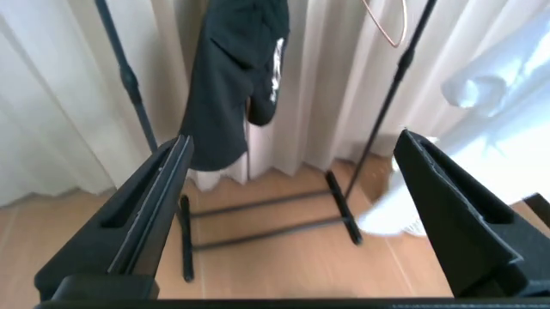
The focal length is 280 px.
What's the range from the camera to the spot at pixel (244, 279)? Answer in millimeters.
Answer:
1132 millimeters
closer one? the spot at pixel (246, 263) / the spot at pixel (427, 113)
Answer:
the spot at pixel (246, 263)
how much behind the spot at pixel (129, 49) is the spot at pixel (269, 241)
Answer in millimeters.
Answer:
430 millimeters
What is the depth value of the spot at pixel (206, 251)? Answer in millimeters.
Answer:
1197 millimeters
